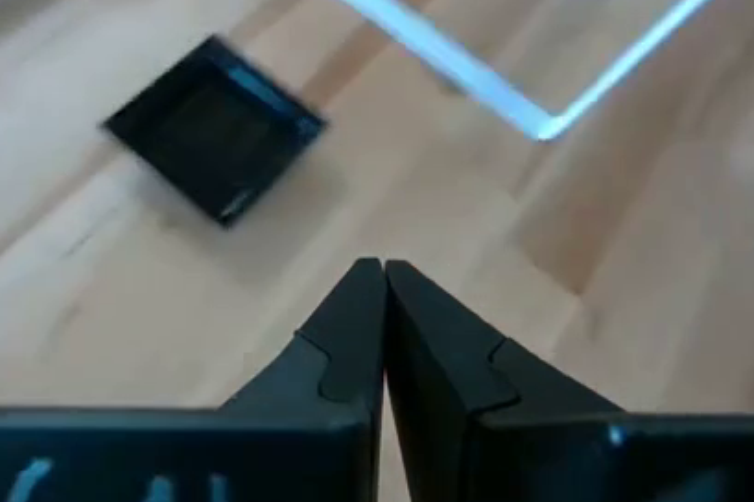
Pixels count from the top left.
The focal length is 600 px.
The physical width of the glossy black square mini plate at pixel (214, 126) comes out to 58mm.
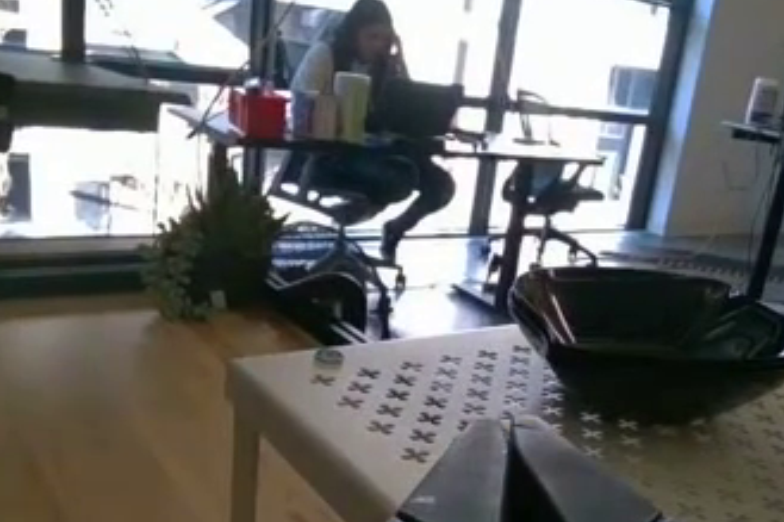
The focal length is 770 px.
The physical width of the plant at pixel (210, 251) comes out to 139mm.
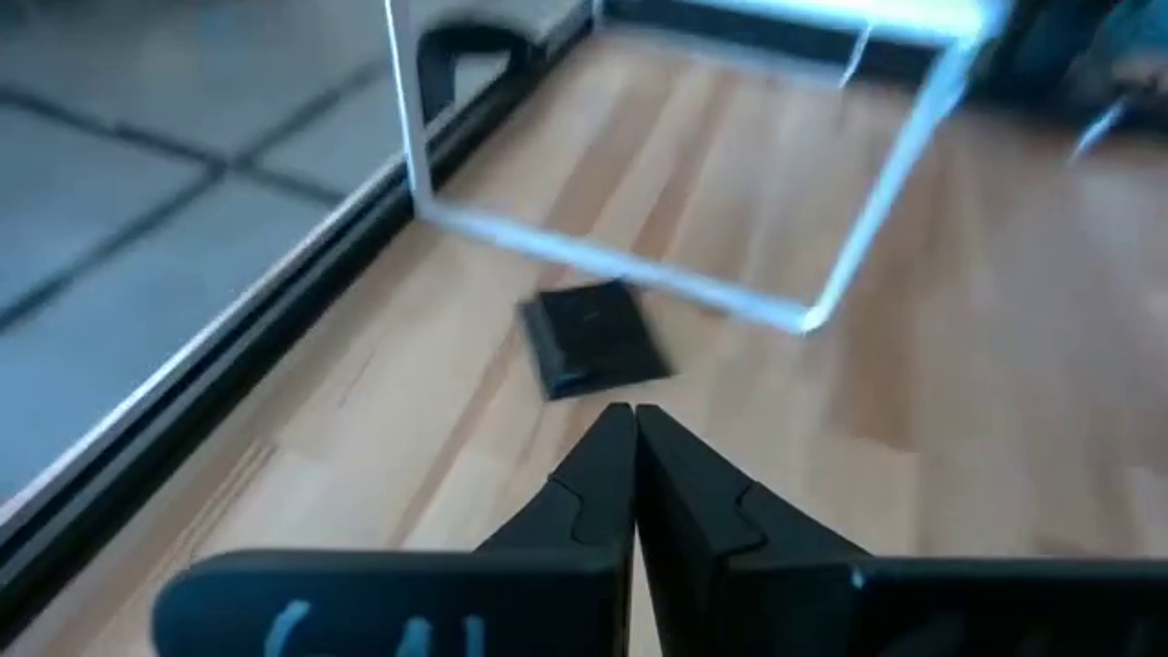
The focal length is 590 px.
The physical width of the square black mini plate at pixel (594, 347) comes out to 55mm.
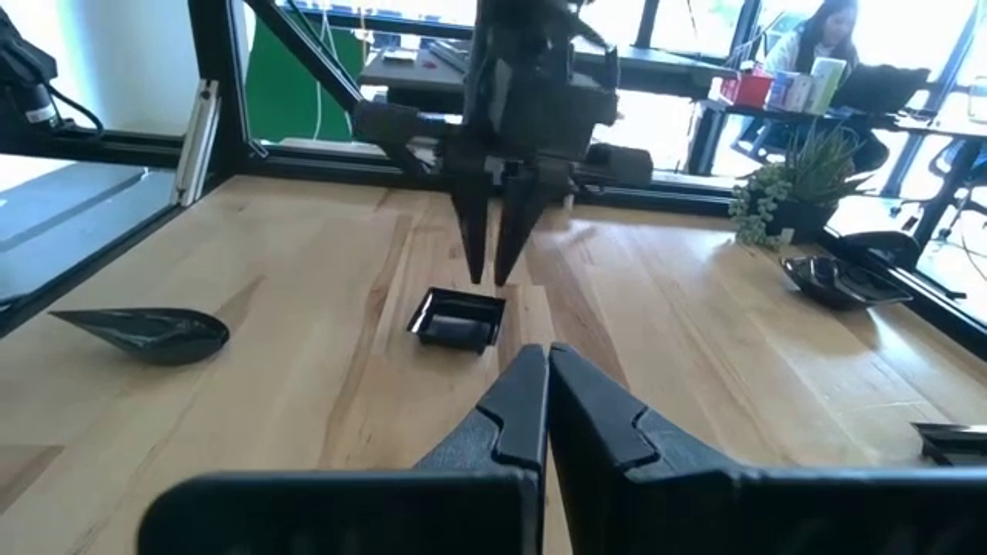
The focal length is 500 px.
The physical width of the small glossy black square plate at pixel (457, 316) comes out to 63mm.
